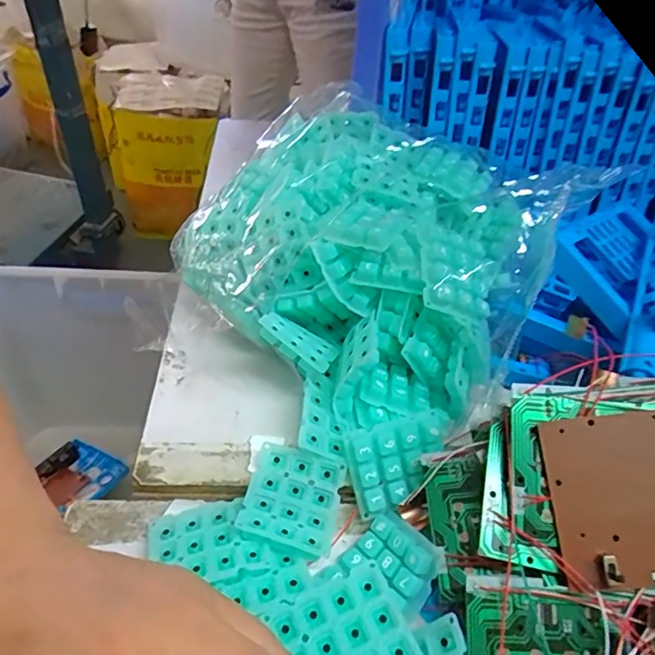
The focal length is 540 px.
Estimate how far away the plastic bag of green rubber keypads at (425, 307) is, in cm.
38.0
